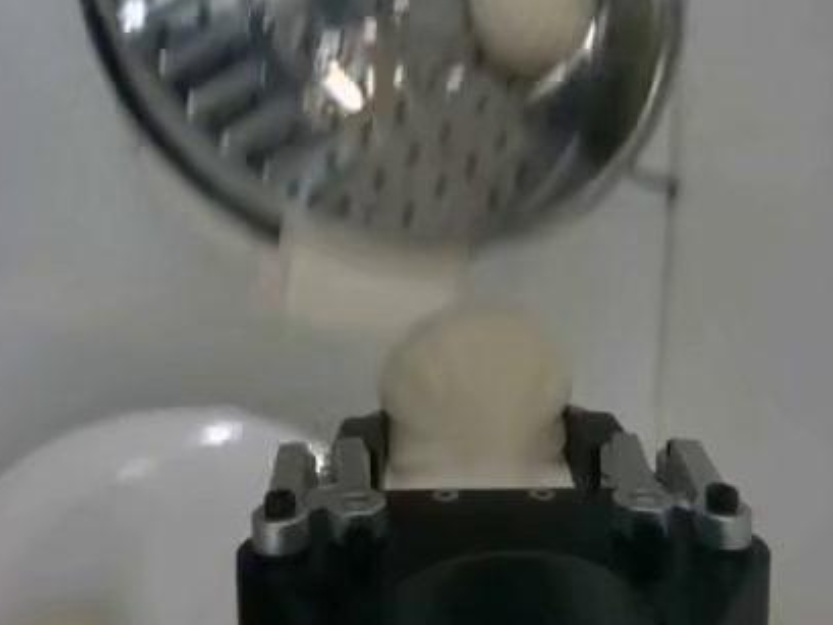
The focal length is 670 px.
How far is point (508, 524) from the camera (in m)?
0.15
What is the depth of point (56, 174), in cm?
42.9
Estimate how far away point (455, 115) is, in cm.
37.9
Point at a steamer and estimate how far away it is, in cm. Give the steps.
Pixel: (383, 51)
Edges: (108, 68), (675, 68)
Size in the image = 675 - 108 = 567 px
Physical size ~ 28.1 cm
Distance = focal length * physical size / size in the image = 670 * 28.1 / 567 = 33.2 cm
